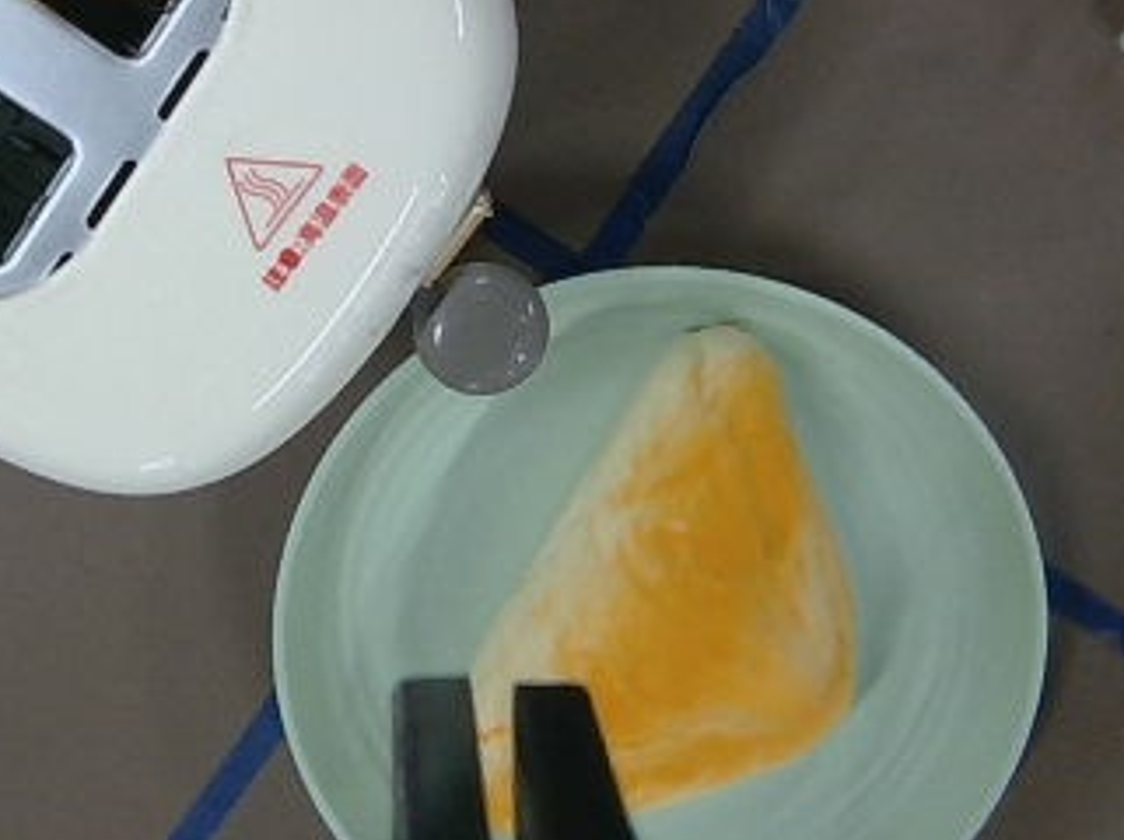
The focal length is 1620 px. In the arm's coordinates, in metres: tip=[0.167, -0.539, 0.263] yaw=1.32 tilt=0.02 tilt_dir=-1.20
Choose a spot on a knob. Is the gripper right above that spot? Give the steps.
Knob: pixel (477, 334)
Spot straight below the gripper: (433, 315)
Offset right in the image ~ 0.005 m
Offset up in the image ~ 0.021 m
Image right, in the arm's axes = (cos(yaw), sin(yaw)) = (cos(1.32), sin(1.32)) = (0.248, 0.969)
Image up, in the arm's axes = (-sin(yaw), cos(yaw)) = (-0.969, 0.248)
Move = offset right * image right + offset up * image up = 0.005 * (0.248, 0.969) + 0.021 * (-0.969, 0.248) = (-0.019, 0.010) m
Target = tip + move = (0.167, -0.539) + (-0.019, 0.010) = (0.148, -0.529) m
Length of the move = sqrt((-0.019)**2 + 0.010**2) = 0.021 m
Lined up (within 0.02 m)? 0.021 >= 0.02, so no
